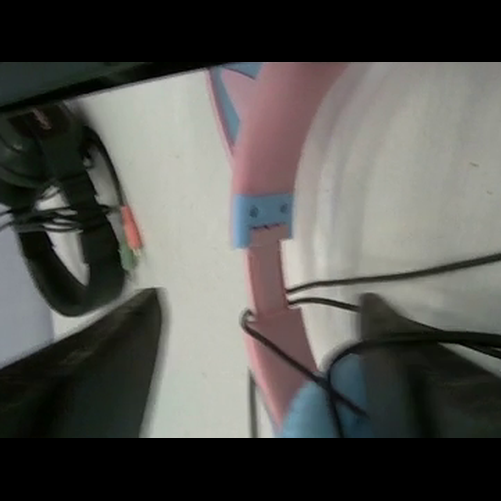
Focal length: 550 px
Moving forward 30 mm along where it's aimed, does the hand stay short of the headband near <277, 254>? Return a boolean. True
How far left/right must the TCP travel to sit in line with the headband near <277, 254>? Right by 4 mm.
